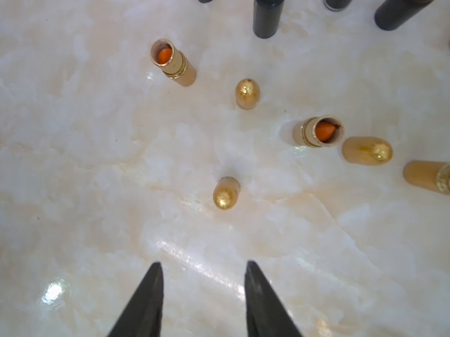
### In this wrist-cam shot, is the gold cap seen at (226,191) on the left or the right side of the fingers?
Right.

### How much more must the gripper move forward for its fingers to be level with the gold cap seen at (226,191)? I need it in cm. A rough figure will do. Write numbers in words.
Seven centimetres.

